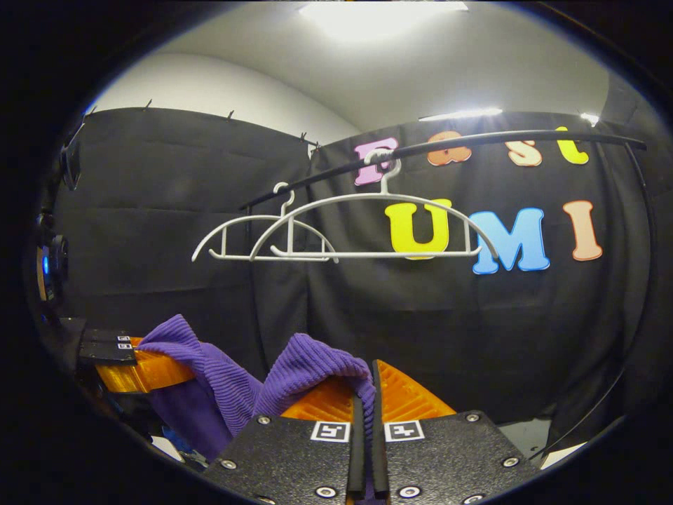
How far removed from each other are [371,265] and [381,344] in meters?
0.422

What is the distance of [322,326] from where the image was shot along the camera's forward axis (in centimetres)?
109.0

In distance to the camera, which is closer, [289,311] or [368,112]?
[289,311]

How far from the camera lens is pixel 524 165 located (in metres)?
0.687

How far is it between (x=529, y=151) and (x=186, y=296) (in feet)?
5.520

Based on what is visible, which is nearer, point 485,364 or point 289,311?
point 485,364

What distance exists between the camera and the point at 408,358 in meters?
0.870

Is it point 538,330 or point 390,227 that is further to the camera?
point 390,227

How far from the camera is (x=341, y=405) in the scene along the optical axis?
8.8 centimetres

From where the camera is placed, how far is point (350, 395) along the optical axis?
96 millimetres

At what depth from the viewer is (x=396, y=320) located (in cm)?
93.4

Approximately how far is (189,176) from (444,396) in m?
1.647

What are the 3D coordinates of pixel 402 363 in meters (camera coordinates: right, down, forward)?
(0.282, 0.574, 0.875)

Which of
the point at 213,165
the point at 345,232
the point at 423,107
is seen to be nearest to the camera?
the point at 213,165

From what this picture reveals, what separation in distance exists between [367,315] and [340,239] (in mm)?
478

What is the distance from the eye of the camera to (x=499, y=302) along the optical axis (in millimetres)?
710

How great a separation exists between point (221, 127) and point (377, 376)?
1387 millimetres

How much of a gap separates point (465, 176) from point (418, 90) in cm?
194.2

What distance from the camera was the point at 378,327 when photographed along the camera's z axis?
0.968 meters

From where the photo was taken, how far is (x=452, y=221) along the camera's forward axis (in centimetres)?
92.0

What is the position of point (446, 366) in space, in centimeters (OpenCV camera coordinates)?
(46.8, 57.3, 78.4)

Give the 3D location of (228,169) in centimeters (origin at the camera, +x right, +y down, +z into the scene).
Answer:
(-56.3, -47.3, 98.2)

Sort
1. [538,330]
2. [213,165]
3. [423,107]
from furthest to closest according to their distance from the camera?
[423,107] → [213,165] → [538,330]
